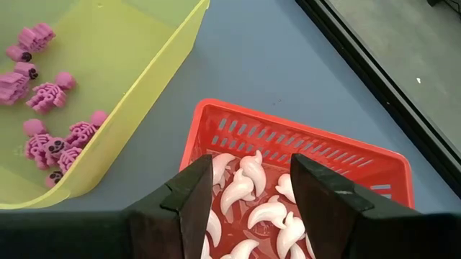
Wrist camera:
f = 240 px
When the pink trinket seen at (83, 129) and the red basket seen at (233, 129) are compared by distance to the fingertips, the closer is the red basket.
Relative to where the gripper currently aims, the yellow bin seen at (122, 43) lies 4.1 inches left and 2.1 inches up.
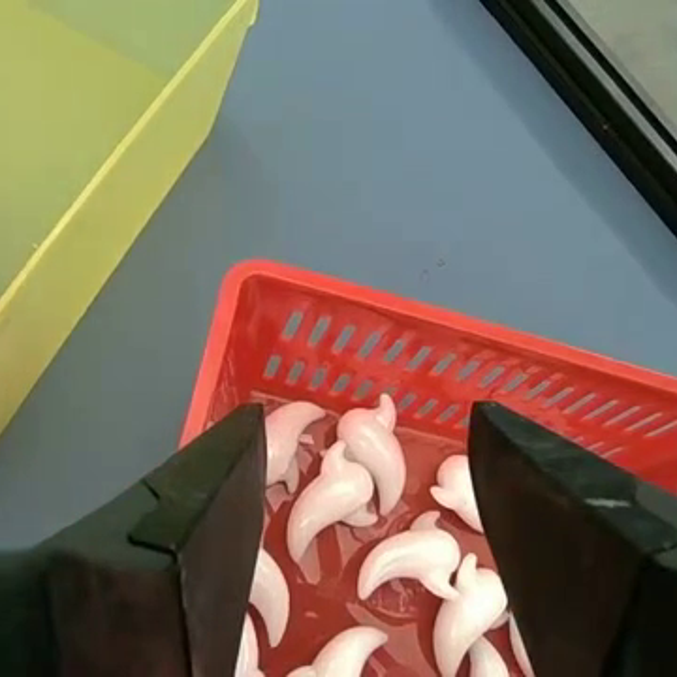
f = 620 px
When the yellow bin seen at (25, 121) and the red basket seen at (318, 339) are compared by distance to the fingertips, the closer is the red basket.
